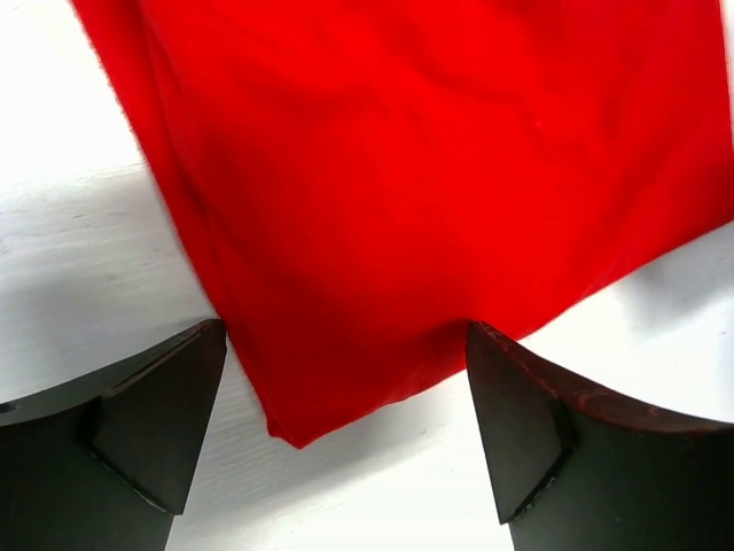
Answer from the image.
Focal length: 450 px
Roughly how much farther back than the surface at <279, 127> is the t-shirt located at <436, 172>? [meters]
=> about 0.027 meters
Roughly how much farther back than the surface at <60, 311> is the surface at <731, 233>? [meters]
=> about 0.124 meters
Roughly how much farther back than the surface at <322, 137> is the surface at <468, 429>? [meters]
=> about 0.067 meters
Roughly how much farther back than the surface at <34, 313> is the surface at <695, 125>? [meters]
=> about 0.081 meters
